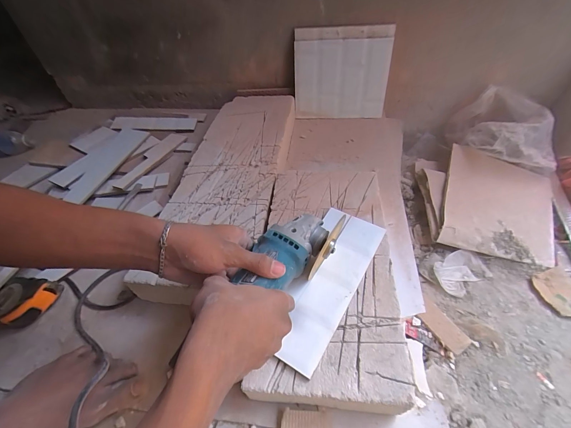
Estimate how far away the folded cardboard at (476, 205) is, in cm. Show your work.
Edges: (417, 183), (552, 214)
Real size ≈ 35.2 cm
Size in the image = √((552 − 417)² + (214 − 183)²) = 139 px
Focal length ≈ 280 px
Distance = focal length × real size ÷ size in the image = 280 × 35.2 ÷ 139 = 70.9 cm
